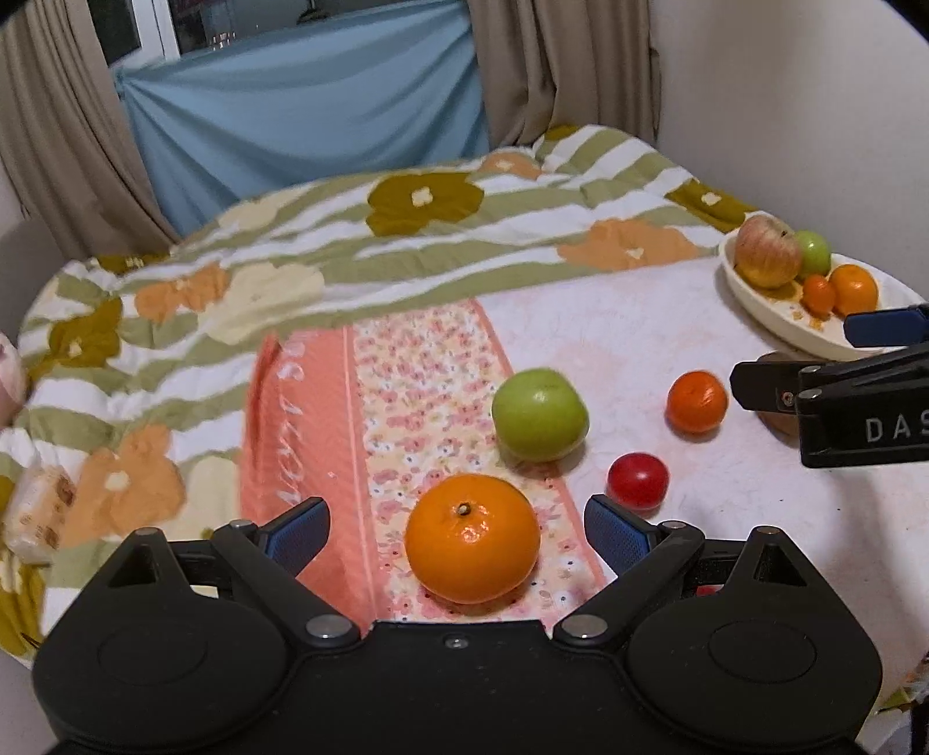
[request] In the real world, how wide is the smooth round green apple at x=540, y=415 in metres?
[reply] 0.050 metres
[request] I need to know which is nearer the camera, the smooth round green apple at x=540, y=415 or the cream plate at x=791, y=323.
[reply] the smooth round green apple
